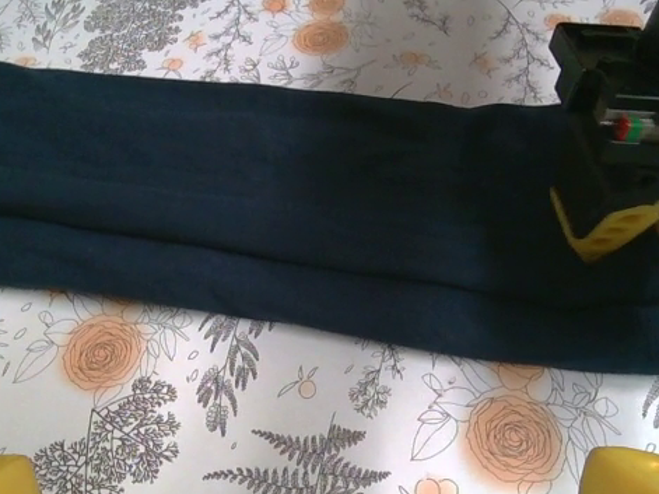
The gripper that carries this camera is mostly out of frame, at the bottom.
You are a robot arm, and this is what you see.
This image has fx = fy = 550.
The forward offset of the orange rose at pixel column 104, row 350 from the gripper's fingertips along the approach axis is 0.16 m.
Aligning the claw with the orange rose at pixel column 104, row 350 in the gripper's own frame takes 0.10 m to the left and 0.08 m down.
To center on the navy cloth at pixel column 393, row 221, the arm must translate right.
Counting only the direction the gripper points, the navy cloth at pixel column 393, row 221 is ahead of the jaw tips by 0.20 m.
